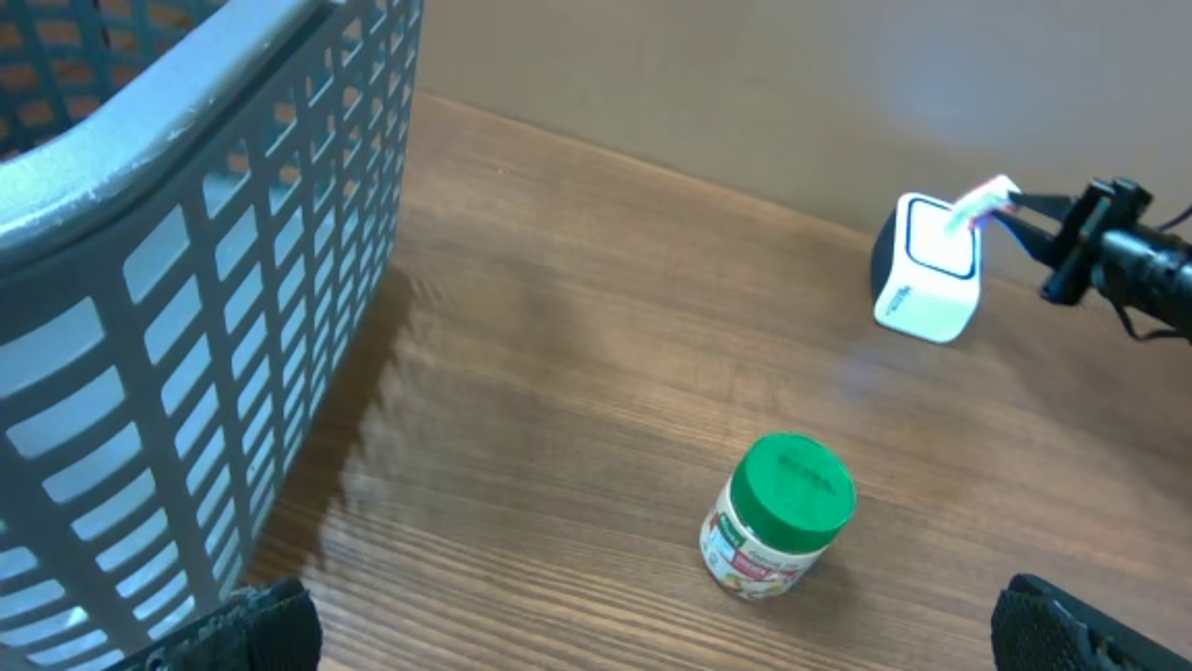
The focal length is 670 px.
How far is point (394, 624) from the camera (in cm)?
34.3
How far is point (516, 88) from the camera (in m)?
0.715
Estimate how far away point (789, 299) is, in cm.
63.7
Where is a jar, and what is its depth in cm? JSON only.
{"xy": [783, 508], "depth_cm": 35.5}
